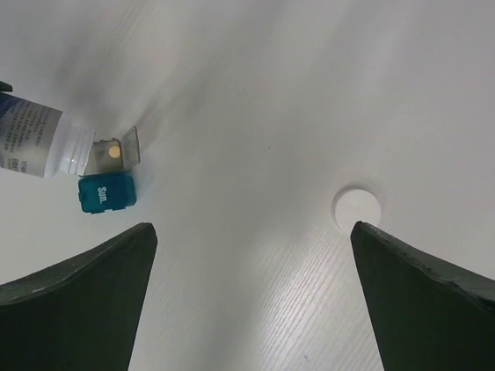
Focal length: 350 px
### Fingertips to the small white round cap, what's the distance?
around 165 millimetres

